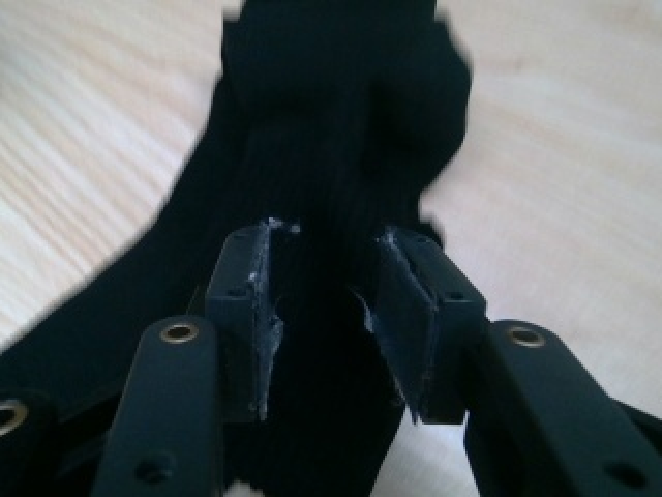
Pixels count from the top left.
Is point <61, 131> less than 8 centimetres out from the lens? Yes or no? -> No.
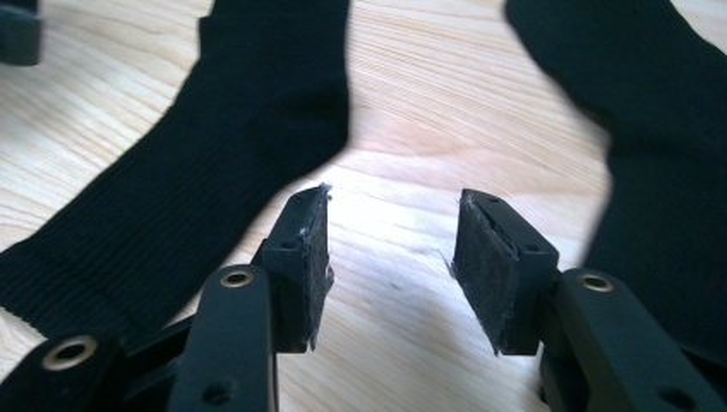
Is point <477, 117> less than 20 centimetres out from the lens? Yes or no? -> Yes.
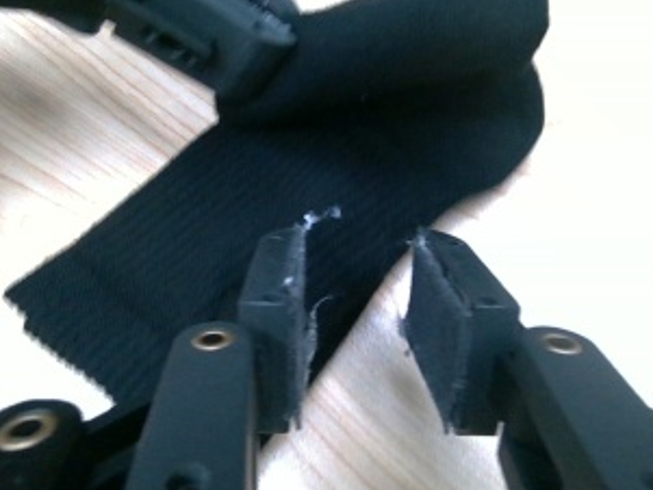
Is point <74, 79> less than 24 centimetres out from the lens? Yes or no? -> Yes.
